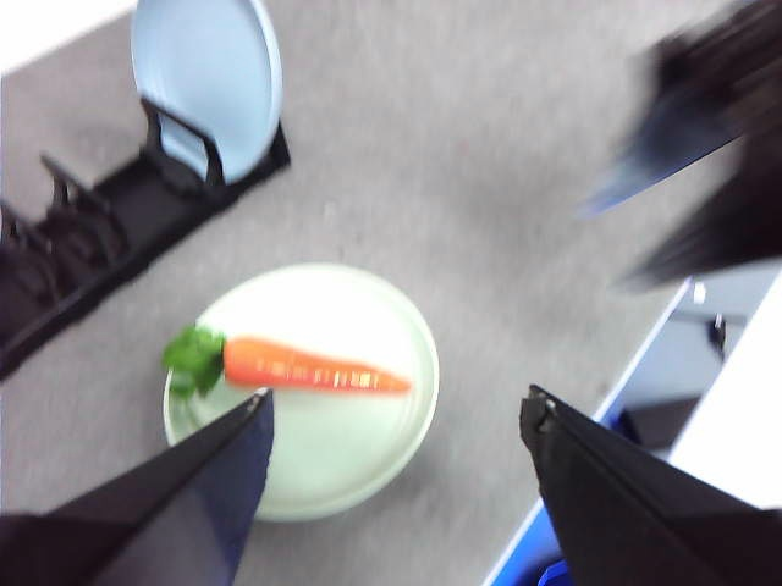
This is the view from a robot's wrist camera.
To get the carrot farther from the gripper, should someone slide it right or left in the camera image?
Left
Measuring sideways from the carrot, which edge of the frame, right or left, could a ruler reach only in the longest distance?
Right
